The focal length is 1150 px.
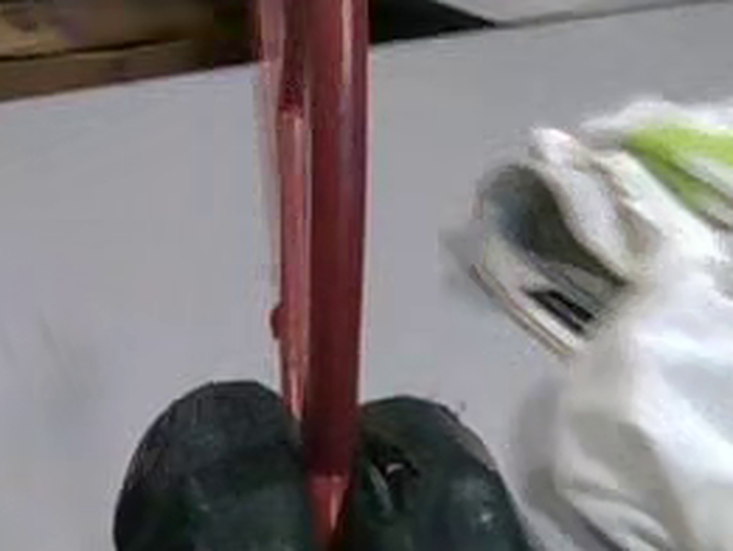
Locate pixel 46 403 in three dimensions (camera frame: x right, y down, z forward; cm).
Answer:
(-11.1, 4.4, 38.3)

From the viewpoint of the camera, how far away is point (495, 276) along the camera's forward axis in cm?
47.0

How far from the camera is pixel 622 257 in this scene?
0.45 meters

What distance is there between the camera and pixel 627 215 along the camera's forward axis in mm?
461

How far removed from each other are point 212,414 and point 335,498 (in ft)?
0.04

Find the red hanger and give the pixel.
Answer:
(318, 102)

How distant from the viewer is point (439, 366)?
0.42 metres

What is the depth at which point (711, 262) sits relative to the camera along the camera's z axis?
1.389 feet

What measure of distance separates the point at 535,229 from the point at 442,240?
0.04m

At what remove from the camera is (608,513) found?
0.32m

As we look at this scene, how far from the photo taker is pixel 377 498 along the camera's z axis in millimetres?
75

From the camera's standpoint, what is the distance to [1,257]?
1.585 ft

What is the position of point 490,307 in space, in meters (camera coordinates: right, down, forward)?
(0.047, 0.014, 0.457)
